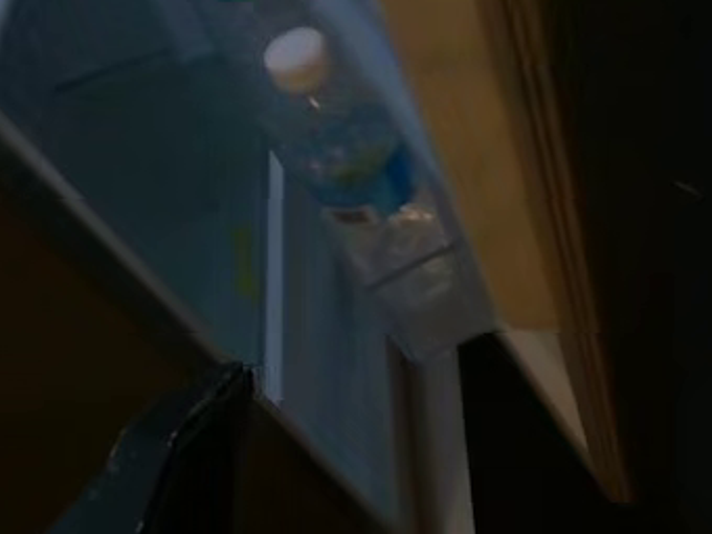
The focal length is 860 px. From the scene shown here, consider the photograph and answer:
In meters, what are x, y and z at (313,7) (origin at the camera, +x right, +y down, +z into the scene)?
(-0.018, -0.116, 0.391)

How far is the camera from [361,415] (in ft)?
2.09

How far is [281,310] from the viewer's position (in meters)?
0.57

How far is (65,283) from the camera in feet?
1.12

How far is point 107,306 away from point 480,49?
0.18 m

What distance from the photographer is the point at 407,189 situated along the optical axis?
43.0cm

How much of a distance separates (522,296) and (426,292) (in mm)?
60

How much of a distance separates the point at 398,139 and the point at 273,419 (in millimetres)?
169

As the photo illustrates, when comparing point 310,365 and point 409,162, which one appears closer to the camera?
point 409,162

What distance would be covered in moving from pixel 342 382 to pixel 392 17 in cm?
36.6

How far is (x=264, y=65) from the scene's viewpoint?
1.286 feet

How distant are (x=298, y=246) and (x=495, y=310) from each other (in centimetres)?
18.1

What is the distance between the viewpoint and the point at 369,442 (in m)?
0.64

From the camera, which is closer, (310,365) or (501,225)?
(501,225)

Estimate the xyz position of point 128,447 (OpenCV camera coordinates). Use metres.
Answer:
(-0.022, 0.017, 0.085)

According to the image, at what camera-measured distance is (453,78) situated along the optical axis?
1.039 feet

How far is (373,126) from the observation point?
0.40 meters

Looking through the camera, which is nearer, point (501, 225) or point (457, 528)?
point (501, 225)

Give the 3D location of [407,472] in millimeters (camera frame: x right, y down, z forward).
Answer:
(43, 170, 702)

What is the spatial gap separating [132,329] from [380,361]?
0.37 m

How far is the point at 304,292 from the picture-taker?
61.0cm
